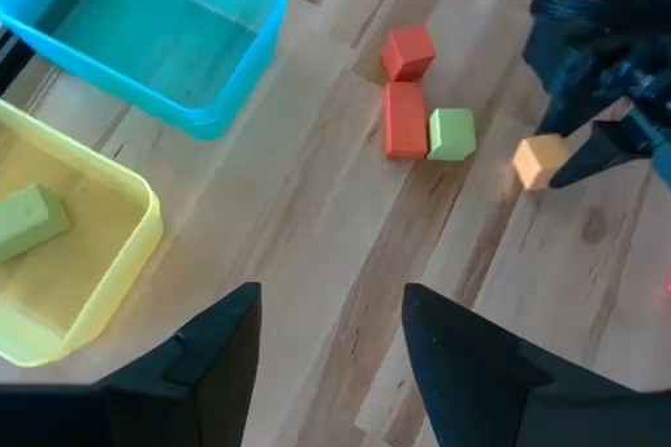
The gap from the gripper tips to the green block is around 26.9 cm.
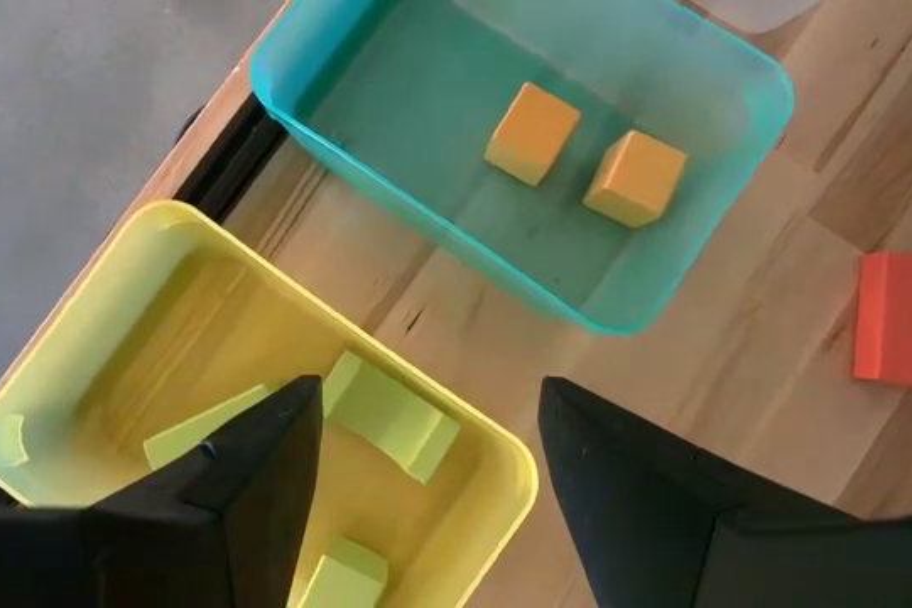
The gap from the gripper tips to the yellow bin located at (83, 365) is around 19.7 cm.
